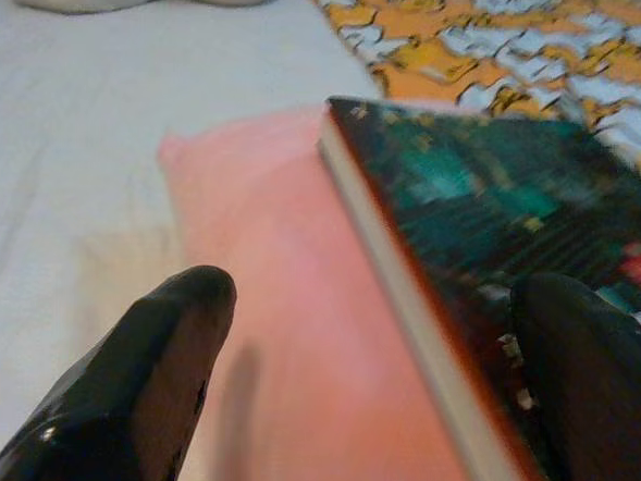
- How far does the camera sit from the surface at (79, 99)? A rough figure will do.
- 21 in
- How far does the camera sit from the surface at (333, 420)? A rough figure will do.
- 5 in
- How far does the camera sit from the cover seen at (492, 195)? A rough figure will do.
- 6 in
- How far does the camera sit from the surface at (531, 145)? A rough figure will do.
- 8 in
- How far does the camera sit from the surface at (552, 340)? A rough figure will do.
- 3 in
